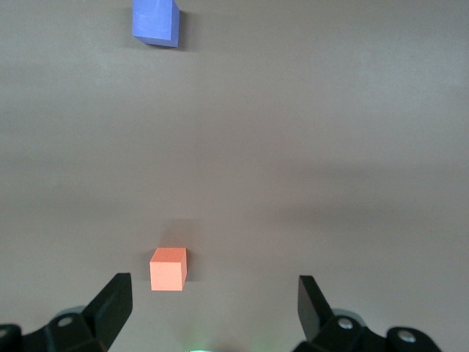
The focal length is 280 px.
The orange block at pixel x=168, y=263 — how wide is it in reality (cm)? about 6.9 cm
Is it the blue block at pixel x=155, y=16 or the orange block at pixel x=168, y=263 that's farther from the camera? the orange block
